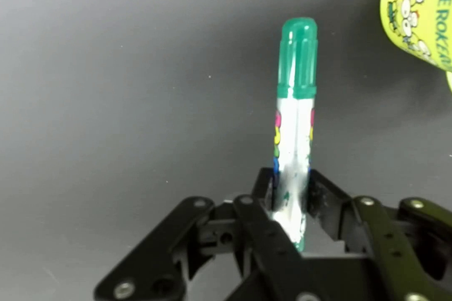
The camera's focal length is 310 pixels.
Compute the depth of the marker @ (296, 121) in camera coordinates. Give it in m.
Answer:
about 0.148 meters
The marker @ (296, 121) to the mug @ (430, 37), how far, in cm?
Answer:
about 8.7 centimeters
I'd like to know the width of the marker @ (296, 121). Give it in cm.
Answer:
about 1.8 centimeters
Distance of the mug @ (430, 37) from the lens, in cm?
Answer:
about 16.1 centimeters
